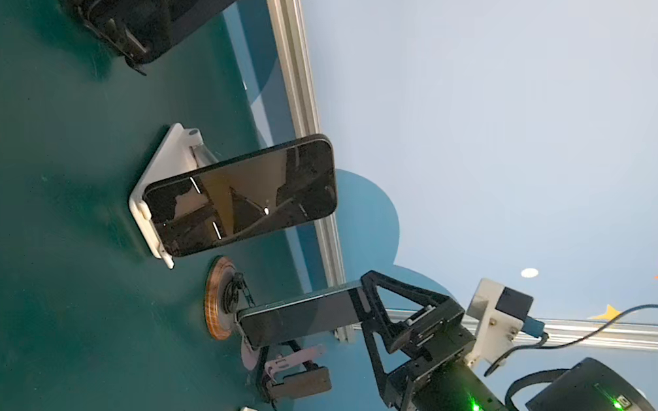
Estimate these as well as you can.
> Depth estimate for the spot at pixel 57,71, please.
(1) 10 in
(2) 20 in
(3) 5 in
(4) 2 in
(1)
> How long would a straight line from the spot at pixel 255,119 to the spot at pixel 57,71 be?
(1) 7 in
(2) 3 in
(3) 15 in
(3)
> What's the camera's distance to the spot at pixel 255,119?
(1) 11 in
(2) 25 in
(2)
> Report the depth value at the spot at pixel 84,39.
(1) 11 in
(2) 112 in
(3) 52 in
(4) 24 in
(1)
> how far away is the spot at pixel 433,302 from the camera in this shot
(1) 15 in
(2) 8 in
(1)
